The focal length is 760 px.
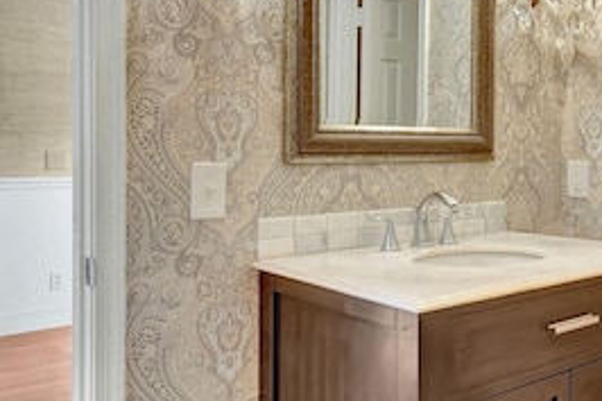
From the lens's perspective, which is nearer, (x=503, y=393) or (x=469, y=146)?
(x=503, y=393)

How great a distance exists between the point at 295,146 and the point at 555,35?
44.4 inches

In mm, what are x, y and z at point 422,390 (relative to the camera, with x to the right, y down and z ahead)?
(221, 345, 1350)

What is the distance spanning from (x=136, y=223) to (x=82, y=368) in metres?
0.32

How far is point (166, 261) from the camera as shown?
1.72m

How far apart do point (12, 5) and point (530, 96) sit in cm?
392

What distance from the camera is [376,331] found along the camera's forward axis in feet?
4.77

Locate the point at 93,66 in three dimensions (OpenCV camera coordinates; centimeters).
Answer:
(-41, -27, 162)

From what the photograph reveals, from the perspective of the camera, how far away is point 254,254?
1838 millimetres

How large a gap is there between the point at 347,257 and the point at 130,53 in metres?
0.67

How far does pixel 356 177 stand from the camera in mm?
2031

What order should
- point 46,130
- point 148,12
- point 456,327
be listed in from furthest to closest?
point 46,130
point 148,12
point 456,327

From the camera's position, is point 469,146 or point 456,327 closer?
point 456,327

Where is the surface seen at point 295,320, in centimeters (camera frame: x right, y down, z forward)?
(-1, 27, 172)

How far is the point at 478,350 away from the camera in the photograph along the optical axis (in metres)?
1.44

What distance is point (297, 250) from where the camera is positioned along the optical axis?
191 cm

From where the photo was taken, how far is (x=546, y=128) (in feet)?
8.13

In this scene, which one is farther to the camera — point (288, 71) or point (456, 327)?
point (288, 71)

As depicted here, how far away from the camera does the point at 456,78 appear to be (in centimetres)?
224

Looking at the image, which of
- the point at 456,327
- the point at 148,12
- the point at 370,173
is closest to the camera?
the point at 456,327

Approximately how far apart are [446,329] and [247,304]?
0.59 m

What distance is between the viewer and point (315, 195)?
76.7 inches

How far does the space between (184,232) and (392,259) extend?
1.61ft
